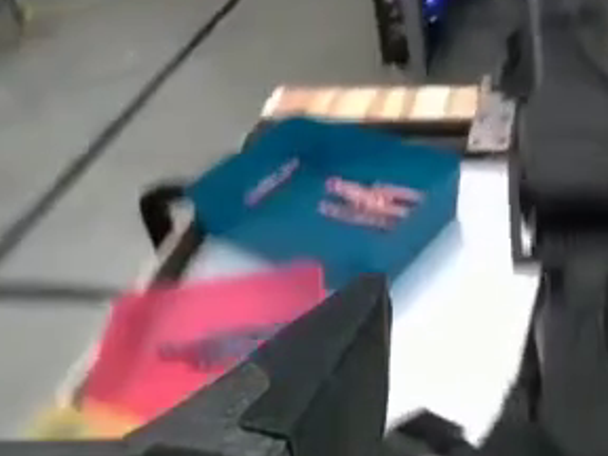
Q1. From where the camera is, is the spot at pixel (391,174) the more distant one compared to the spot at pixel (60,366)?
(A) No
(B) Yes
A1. (A)

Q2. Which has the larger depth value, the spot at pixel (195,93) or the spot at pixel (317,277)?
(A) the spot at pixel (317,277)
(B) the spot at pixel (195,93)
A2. (B)

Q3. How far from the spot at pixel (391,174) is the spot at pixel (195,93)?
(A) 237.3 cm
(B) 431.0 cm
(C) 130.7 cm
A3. (A)

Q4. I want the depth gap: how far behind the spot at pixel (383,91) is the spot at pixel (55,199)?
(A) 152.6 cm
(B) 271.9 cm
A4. (A)

